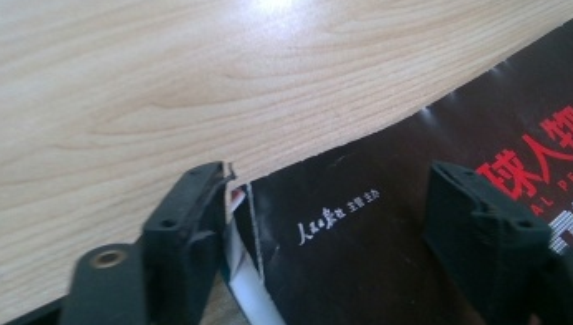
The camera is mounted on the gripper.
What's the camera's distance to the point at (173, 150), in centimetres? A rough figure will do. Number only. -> 13
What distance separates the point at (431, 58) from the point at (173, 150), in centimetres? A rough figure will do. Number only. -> 12
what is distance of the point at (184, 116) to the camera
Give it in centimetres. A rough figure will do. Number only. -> 13
